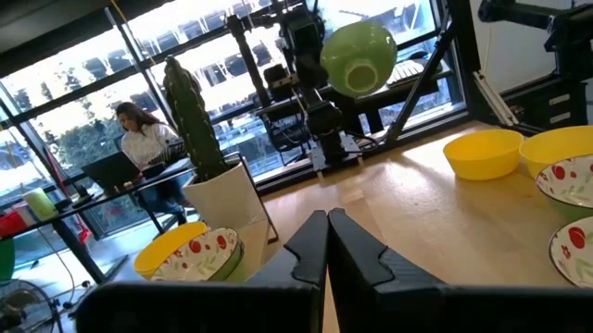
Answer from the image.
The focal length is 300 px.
Prompt: For a grab at the centre of this view, which way would the grab be too far relative to the yellow bowl located at (488, 143), left or right?
Response: Left

Prompt: To slip past the cactus located at (183, 97) without contact, should the gripper travel along the right or left part of the frame?
Response: Right

